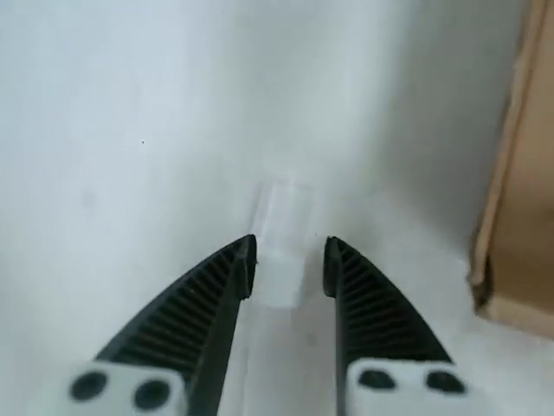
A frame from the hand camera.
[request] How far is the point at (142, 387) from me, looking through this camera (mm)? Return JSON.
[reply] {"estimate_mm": 74}
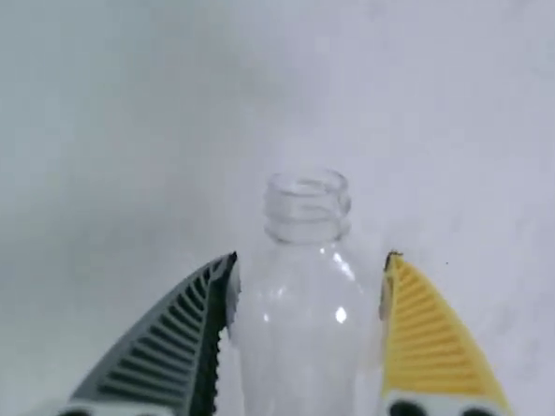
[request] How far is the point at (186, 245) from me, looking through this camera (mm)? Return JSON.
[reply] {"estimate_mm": 238}
